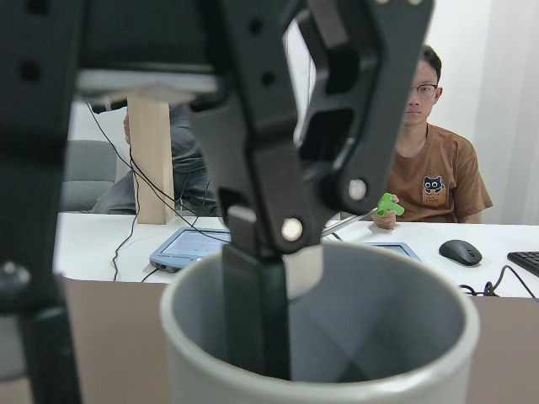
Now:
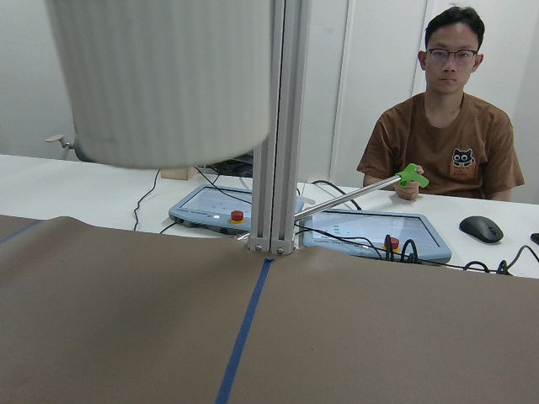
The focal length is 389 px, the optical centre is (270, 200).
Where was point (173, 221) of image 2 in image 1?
[154, 268]
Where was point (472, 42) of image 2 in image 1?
[432, 77]
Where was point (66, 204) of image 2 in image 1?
hidden
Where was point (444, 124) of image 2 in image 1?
[412, 154]
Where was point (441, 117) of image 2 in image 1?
[409, 147]
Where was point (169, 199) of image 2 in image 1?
[149, 244]
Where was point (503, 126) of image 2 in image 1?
[467, 153]
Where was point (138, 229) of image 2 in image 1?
[118, 279]
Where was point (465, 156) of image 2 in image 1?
[435, 183]
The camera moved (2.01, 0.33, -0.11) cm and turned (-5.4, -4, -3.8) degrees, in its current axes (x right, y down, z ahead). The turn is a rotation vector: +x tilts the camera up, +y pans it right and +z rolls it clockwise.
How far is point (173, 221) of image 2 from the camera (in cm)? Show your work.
Same point in image 1: (154, 268)
Lens distortion: small
Without the rotation = (154, 268) rotated by (5.4, 4, 3.8) degrees = (181, 223)
Disparity in x = 181 − 173 = 8 px, too small to triangulate
Estimated depth ≈ 93.5 cm
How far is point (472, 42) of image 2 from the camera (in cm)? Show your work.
Same point in image 1: (432, 77)
Lens distortion: small
Without the rotation = (432, 77) rotated by (5.4, 4, 3.8) degrees = (481, 43)
Disparity in x = 481 − 472 = 9 px, too small to triangulate
Estimated depth ≈ 123.0 cm
